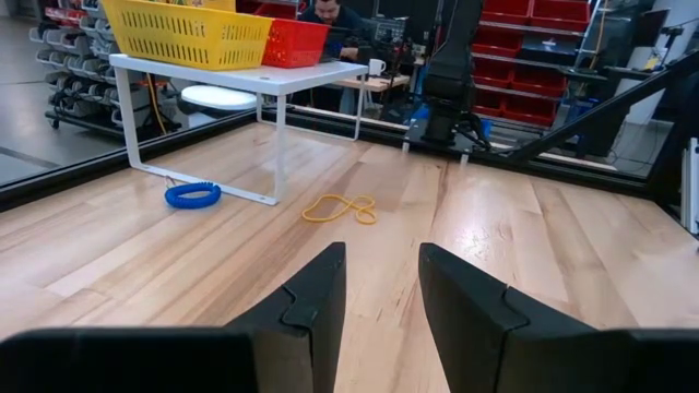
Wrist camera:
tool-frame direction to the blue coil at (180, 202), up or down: down
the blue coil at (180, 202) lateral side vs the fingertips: left
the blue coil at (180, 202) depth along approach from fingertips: 255 mm
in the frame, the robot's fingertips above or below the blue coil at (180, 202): below
